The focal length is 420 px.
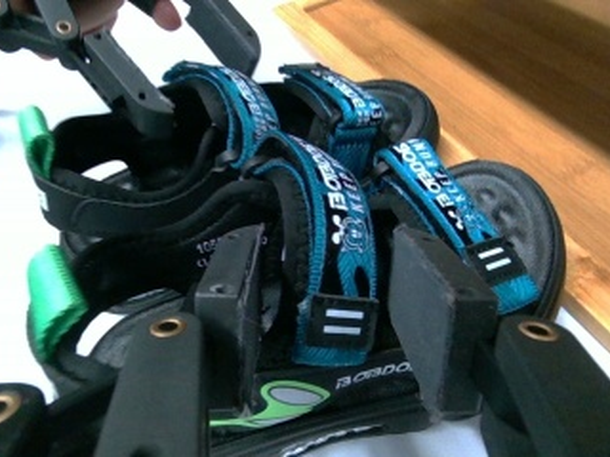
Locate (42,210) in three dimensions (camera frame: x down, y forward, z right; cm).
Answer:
(-0.7, 14.4, -9.5)

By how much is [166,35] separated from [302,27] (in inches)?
5.44

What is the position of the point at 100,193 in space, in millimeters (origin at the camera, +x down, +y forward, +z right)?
(-12, 142, -72)

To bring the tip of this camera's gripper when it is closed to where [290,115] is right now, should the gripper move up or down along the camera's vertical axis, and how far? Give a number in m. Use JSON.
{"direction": "up", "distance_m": 0.059}

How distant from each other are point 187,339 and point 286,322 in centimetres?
3.7

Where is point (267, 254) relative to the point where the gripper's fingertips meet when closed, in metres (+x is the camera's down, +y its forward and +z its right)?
(0.000, -0.014, -0.012)

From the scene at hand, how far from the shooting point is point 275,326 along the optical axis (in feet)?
0.303

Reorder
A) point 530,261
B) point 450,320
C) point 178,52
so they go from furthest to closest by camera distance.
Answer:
point 178,52 → point 530,261 → point 450,320

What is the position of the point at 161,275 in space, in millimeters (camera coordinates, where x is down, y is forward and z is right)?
(13, 117, -41)

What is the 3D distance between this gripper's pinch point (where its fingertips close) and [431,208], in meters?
0.036

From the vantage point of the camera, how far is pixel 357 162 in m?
0.184

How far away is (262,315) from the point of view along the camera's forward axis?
9.1 centimetres

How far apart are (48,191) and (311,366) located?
0.348ft

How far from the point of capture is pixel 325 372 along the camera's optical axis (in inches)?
4.33

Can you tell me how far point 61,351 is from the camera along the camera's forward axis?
7.8 centimetres

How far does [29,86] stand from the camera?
0.349 meters

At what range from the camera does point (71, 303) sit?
0.086 meters

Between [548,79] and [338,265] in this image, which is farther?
[548,79]

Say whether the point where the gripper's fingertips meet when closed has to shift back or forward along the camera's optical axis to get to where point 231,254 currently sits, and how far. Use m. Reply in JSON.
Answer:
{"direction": "back", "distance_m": 0.028}

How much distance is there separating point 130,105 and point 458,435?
0.556 feet

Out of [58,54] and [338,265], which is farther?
[58,54]

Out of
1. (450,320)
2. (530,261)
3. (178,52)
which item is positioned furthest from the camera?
(178,52)

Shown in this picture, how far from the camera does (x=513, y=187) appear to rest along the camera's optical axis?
162 mm

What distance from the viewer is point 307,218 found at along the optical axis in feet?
0.355

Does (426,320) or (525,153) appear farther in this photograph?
(525,153)

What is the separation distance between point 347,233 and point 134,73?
4.09 inches
